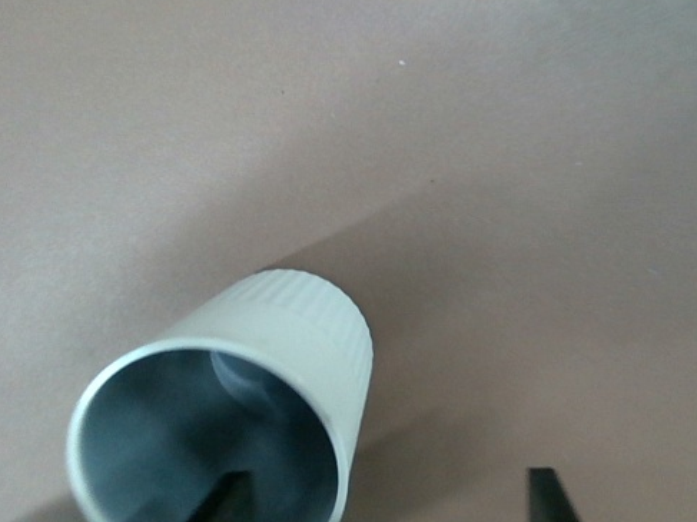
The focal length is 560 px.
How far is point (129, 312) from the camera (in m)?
0.242
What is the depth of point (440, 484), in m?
0.261
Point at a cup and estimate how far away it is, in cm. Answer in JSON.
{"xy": [256, 385], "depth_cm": 22.0}
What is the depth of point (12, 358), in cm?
24.7
